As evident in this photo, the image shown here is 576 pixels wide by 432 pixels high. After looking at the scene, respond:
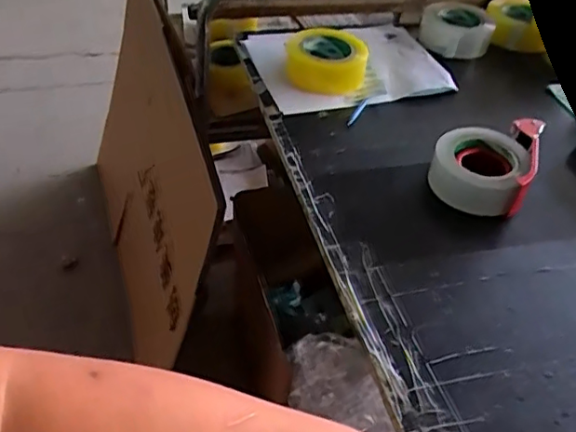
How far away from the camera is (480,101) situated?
922 mm

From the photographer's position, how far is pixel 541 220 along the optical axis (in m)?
0.708

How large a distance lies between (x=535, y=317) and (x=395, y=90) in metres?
0.421

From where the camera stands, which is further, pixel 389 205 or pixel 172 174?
pixel 172 174

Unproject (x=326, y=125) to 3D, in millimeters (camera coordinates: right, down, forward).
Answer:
(55, -130, 819)

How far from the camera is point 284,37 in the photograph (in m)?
0.975

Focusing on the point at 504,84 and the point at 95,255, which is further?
the point at 95,255

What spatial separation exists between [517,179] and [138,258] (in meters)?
1.194

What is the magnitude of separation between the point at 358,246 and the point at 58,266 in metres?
1.247

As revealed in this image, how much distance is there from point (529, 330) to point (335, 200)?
256mm

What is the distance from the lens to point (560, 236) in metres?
0.695

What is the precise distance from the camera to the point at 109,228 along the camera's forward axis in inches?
64.44

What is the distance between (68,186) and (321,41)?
1.152 metres

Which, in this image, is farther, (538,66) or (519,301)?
(538,66)

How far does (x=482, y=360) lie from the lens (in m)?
0.554

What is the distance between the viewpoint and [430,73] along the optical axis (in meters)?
0.924

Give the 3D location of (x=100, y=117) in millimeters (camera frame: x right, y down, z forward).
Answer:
(-667, -350, 2047)

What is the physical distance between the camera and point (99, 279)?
1.672 m

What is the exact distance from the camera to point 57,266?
1647 mm

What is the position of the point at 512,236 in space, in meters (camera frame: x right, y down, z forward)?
(0.268, 0.025, 0.685)

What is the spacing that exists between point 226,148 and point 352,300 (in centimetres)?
115.6

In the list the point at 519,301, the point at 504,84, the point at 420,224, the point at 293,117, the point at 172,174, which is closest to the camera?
the point at 519,301

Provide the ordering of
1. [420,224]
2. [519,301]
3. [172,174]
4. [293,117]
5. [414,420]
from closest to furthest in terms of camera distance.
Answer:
1. [414,420]
2. [519,301]
3. [420,224]
4. [293,117]
5. [172,174]
